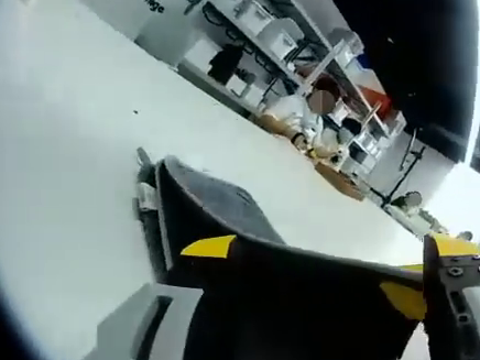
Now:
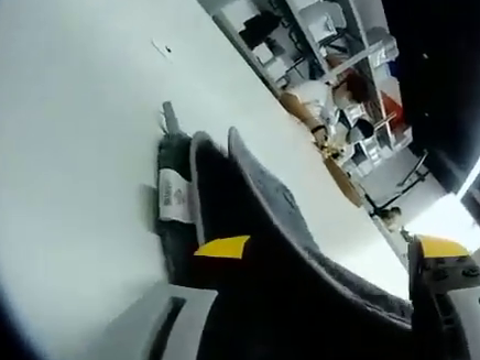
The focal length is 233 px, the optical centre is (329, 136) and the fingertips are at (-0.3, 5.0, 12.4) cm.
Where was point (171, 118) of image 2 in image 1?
[144, 156]
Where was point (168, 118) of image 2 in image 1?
[142, 157]
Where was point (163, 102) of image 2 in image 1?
[137, 148]
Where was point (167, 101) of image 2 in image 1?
[140, 147]
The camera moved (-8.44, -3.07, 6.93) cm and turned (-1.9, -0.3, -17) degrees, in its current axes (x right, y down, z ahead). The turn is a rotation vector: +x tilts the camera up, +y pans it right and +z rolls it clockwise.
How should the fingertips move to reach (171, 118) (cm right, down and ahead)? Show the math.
In image 1: (144, 156)
Lens distortion: too large to triangulate
Estimated depth ≈ 16.5 cm
Right of the camera ≈ -13.5 cm
Down from the camera ≈ -1.6 cm
From the fingertips = (right, down, depth) - fingertips = (-13.5, -1.6, 16.5) - (-0.3, 5.0, 12.4) = (-13.2, -6.6, 4.1) cm
Would the fingertips close on that exact spot? no
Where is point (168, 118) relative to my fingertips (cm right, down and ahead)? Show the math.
In image 1: (142, 157)
Lens distortion: too large to triangulate
Estimated depth ≈ 16.4 cm
Right of the camera ≈ -13.7 cm
Down from the camera ≈ -1.6 cm
From the fingertips = (right, down, depth) - fingertips = (-13.7, -1.6, 16.4) - (-0.3, 5.0, 12.4) = (-13.4, -6.6, 4.0) cm
Would the fingertips close on that exact spot? no
